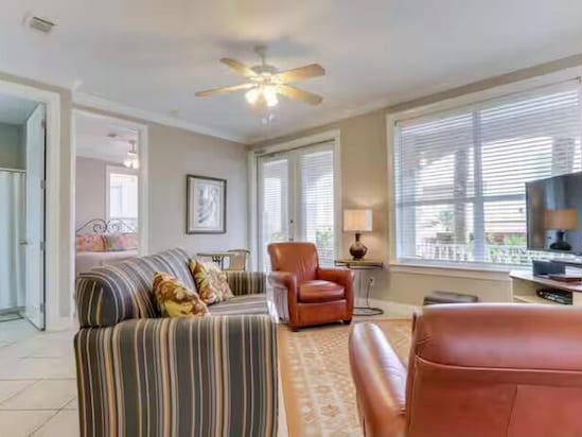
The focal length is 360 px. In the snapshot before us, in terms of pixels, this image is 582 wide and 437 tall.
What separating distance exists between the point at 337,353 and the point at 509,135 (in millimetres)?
2728

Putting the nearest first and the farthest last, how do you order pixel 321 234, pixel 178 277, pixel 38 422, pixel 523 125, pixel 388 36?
pixel 38 422 < pixel 178 277 < pixel 388 36 < pixel 523 125 < pixel 321 234

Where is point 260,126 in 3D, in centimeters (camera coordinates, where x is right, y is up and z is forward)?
(-48, 141, 557)

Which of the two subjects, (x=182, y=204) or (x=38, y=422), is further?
(x=182, y=204)

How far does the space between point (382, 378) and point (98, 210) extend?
7.52m

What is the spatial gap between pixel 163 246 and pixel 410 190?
329cm

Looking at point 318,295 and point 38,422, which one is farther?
point 318,295

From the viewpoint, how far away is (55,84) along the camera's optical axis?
12.2 ft

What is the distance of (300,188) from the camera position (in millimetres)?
5581

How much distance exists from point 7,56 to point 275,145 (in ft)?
11.5

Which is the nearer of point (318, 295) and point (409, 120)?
point (318, 295)

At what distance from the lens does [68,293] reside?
3.72 m

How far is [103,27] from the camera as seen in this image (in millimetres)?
2756

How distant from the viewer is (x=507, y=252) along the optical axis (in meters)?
3.70

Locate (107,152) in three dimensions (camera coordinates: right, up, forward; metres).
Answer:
(-3.59, 1.30, 6.99)

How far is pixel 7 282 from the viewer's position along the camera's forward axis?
4288 mm

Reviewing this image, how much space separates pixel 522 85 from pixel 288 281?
117 inches

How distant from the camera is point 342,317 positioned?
152 inches

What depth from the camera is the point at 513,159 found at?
366 centimetres

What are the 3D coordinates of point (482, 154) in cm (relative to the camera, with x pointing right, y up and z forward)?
(200, 67, 386)

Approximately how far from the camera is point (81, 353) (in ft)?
4.81

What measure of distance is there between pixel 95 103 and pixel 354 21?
317 centimetres

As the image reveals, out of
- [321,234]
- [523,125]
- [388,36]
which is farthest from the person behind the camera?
[321,234]
